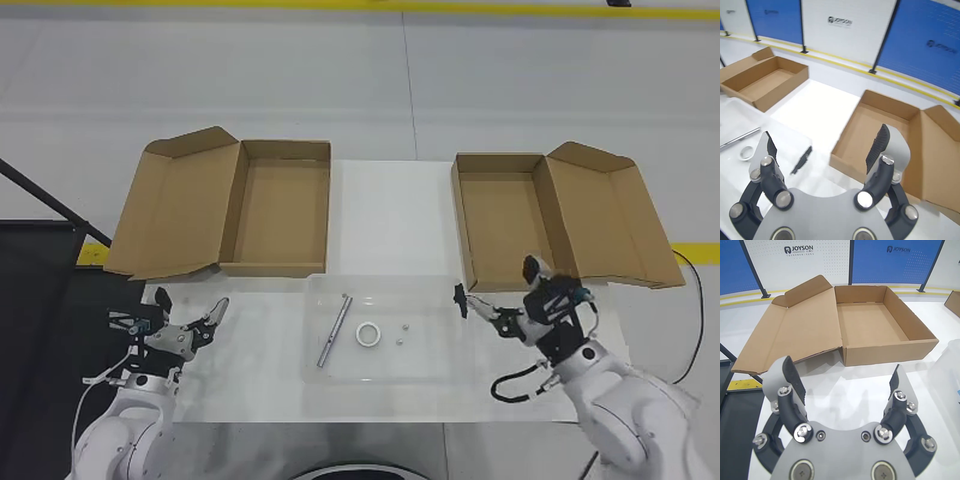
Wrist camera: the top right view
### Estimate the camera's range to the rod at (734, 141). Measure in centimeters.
28.7 centimeters

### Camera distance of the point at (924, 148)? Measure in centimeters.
30.9 centimeters

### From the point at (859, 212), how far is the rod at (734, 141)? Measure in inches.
15.8 inches

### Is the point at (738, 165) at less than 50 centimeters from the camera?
yep

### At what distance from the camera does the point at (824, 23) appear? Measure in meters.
1.944 meters

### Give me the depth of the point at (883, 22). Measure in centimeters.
160.4 centimeters

